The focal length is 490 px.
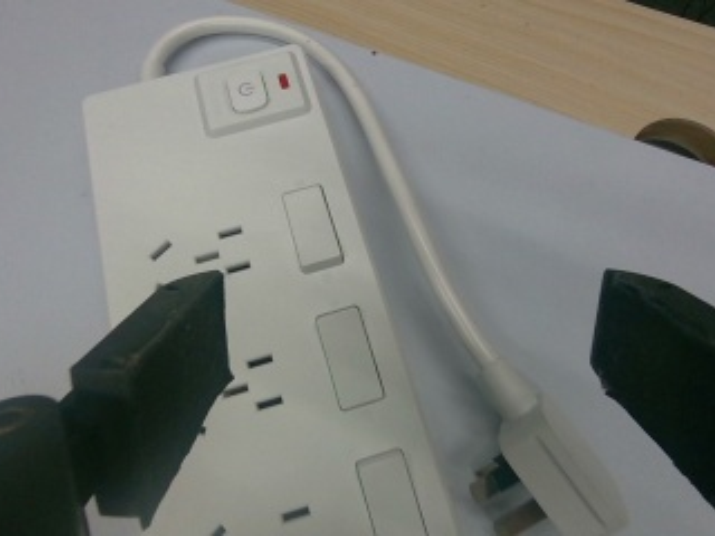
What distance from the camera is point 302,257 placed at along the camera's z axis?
157 mm

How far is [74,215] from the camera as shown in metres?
0.194

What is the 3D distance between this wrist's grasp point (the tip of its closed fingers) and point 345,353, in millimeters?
43

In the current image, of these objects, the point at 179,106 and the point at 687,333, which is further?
the point at 179,106

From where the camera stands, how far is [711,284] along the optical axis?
17.6 centimetres

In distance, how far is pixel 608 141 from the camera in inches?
7.73

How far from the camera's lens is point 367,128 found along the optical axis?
18.8 centimetres

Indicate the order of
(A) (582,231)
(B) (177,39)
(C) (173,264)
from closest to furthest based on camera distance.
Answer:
1. (C) (173,264)
2. (A) (582,231)
3. (B) (177,39)

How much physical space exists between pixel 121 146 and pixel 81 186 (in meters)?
0.038

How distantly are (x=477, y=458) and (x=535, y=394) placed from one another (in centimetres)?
3.3

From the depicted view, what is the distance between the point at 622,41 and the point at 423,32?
0.100 m

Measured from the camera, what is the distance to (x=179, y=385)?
7.6 centimetres

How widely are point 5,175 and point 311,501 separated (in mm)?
180

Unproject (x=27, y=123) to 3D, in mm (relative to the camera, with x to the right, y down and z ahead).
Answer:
(-141, -62, 208)

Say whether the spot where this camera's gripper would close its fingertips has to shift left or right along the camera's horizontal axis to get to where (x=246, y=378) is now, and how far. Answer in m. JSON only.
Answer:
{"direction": "left", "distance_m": 0.044}

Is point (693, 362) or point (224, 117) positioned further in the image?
point (224, 117)

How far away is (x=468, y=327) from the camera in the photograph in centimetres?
15.3

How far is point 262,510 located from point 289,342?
0.155 ft

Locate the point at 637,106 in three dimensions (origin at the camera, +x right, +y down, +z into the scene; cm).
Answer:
(13.5, -7.8, 22.9)

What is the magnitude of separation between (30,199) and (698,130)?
0.297 meters

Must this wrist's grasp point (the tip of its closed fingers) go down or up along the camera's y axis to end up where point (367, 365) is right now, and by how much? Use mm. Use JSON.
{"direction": "down", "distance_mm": 23}

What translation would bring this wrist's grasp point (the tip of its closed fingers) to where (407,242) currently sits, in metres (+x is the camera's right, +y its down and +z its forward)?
(0.008, -0.016, 0.072)

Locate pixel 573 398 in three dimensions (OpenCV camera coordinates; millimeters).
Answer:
(74, 45, 165)

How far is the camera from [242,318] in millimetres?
153

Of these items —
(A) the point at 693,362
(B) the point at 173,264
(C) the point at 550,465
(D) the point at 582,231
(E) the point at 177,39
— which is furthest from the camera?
(E) the point at 177,39

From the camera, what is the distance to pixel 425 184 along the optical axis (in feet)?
0.632

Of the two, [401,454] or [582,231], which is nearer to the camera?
[401,454]
